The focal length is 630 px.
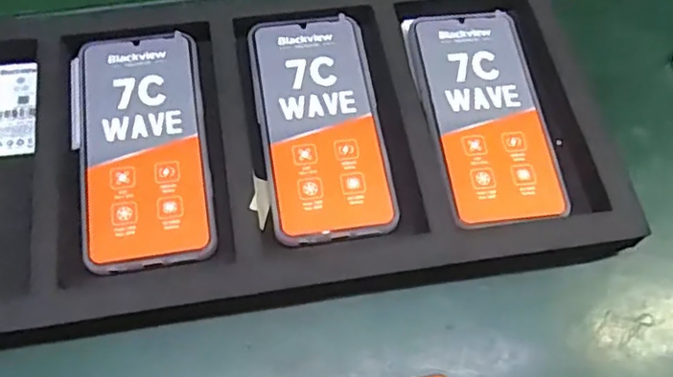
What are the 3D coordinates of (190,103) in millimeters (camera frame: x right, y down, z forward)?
(-98, -57, 421)

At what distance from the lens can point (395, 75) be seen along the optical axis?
0.436 m

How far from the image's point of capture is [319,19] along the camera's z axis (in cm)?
45.5

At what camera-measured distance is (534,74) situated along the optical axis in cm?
44.7

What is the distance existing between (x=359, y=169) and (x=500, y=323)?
13.0cm

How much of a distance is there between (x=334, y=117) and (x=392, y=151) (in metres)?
0.047

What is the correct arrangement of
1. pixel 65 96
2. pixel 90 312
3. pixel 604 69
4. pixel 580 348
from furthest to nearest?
1. pixel 604 69
2. pixel 65 96
3. pixel 580 348
4. pixel 90 312

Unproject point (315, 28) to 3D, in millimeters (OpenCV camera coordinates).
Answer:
(-15, -115, 452)

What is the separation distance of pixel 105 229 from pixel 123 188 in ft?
0.096

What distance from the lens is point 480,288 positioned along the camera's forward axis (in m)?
0.395

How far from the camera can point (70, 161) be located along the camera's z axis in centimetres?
40.0

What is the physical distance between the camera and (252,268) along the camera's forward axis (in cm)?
36.5

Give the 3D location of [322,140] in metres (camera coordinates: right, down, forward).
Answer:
(-0.009, -0.032, 0.415)

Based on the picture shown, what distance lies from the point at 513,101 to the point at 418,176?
0.308 feet

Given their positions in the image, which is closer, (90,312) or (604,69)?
(90,312)

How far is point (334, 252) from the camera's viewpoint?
1.226 ft

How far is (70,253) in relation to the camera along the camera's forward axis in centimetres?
37.0

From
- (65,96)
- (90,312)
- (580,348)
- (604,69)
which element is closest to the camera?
(90,312)

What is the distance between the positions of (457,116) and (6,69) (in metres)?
0.316

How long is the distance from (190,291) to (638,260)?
0.287 meters

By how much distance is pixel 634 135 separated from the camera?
457 millimetres

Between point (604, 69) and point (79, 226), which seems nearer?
point (79, 226)

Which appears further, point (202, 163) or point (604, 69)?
point (604, 69)
